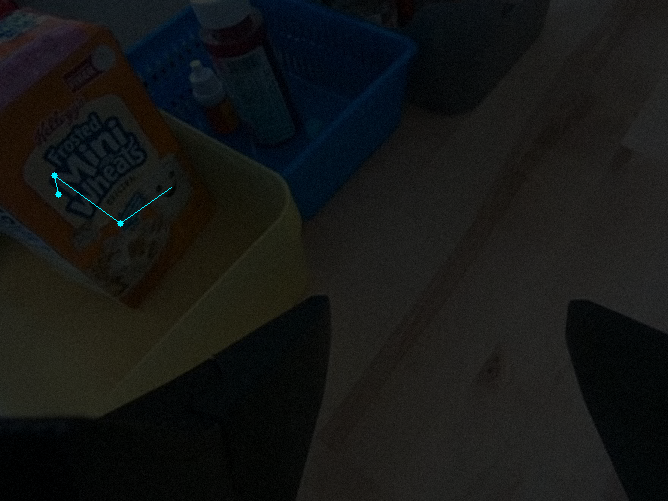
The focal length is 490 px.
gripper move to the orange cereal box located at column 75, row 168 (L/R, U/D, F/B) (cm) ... 14.3 left, 1.3 up, 9.6 forward
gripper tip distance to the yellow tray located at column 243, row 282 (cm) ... 11.3
